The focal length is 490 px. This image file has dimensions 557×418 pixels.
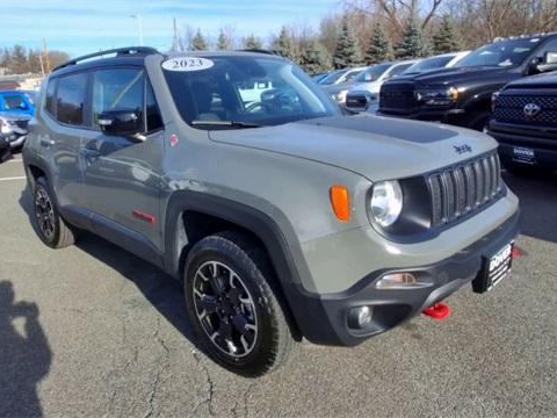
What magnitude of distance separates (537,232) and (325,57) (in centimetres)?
3749

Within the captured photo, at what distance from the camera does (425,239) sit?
7.47ft

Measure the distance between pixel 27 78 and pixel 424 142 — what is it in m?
77.7

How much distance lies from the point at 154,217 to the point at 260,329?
107cm

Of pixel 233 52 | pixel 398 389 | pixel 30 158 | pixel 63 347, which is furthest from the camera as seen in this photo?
pixel 30 158

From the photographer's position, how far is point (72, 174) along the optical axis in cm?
406

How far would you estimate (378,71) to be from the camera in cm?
1471

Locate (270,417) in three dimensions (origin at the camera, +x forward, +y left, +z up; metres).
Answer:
(2.42, 0.04, -1.02)

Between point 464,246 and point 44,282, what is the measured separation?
3390 millimetres

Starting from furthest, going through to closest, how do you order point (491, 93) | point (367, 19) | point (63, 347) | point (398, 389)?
point (367, 19), point (491, 93), point (63, 347), point (398, 389)

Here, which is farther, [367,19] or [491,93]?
[367,19]

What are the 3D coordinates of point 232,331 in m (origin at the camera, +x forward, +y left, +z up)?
(2.72, 0.25, -0.68)

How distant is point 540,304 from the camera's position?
3.33 meters

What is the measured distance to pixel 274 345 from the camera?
2.46 metres

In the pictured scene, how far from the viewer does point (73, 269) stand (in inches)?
173

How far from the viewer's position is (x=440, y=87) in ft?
24.7

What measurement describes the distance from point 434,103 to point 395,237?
5.96 metres

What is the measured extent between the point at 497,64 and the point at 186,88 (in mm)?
6822

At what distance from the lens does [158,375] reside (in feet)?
9.12

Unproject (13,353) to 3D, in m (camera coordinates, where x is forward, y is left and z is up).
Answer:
(3.03, 1.64, -0.89)

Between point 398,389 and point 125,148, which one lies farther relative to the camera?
point 125,148

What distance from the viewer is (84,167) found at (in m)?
3.85

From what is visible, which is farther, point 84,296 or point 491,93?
point 491,93
